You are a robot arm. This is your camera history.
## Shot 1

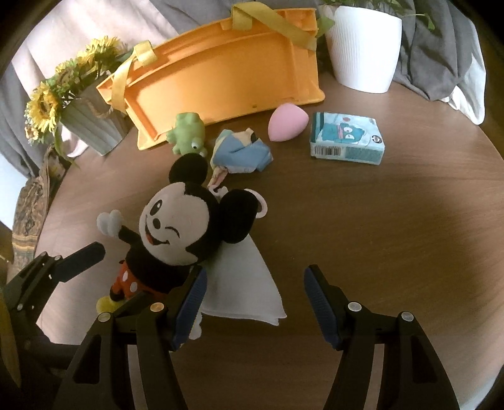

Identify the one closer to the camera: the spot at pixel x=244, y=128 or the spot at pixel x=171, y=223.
spot at pixel x=171, y=223
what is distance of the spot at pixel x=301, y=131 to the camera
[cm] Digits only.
18.4
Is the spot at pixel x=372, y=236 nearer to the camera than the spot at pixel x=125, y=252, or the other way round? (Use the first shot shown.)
spot at pixel x=372, y=236
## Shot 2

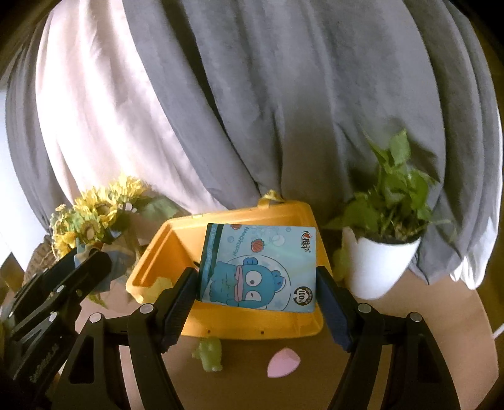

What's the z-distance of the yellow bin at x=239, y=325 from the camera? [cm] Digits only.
26.6
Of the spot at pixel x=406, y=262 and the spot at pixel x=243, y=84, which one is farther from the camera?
spot at pixel x=243, y=84
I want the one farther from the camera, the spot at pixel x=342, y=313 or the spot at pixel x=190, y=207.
spot at pixel x=190, y=207
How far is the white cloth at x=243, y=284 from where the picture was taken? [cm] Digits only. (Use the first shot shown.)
11.4
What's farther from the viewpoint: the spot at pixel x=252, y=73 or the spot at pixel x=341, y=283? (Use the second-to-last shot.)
spot at pixel x=252, y=73
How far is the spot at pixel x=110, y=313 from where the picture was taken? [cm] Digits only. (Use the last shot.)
33.2
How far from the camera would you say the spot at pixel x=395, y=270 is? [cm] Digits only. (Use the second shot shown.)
21.8
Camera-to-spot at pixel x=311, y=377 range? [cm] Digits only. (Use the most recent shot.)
19.5
